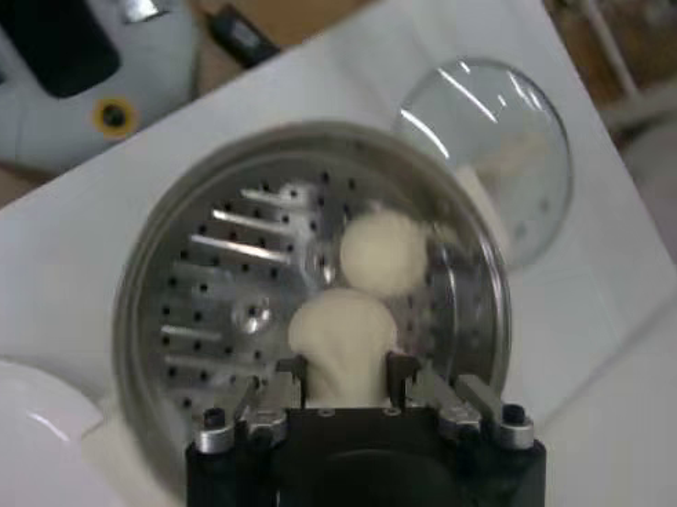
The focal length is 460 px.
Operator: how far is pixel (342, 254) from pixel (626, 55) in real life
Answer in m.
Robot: About 1.657m.
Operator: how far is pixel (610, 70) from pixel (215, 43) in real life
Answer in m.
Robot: About 1.313m.
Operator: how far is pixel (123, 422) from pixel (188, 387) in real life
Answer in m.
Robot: About 0.067m.
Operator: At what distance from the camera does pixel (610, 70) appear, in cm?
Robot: I'd estimate 157.8cm.
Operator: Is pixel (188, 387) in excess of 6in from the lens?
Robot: Yes
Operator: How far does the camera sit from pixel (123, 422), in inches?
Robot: Pixel (123, 422) sits about 11.6in away.
